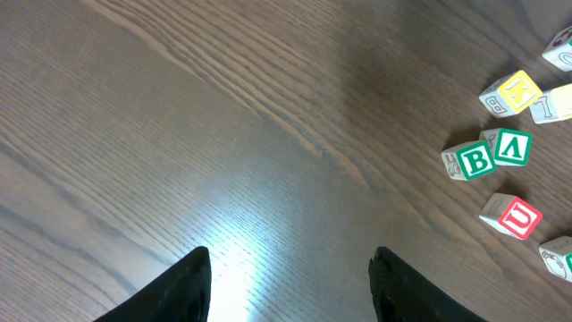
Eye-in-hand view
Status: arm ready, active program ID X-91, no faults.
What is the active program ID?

The active program ID is X-91.

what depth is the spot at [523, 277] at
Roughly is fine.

293 mm

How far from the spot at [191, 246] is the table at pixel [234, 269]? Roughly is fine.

53 mm

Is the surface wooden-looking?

Yes, the surface has a brown wood grain.

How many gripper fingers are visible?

Two gripper fingers are visible.

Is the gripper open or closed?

It is open.

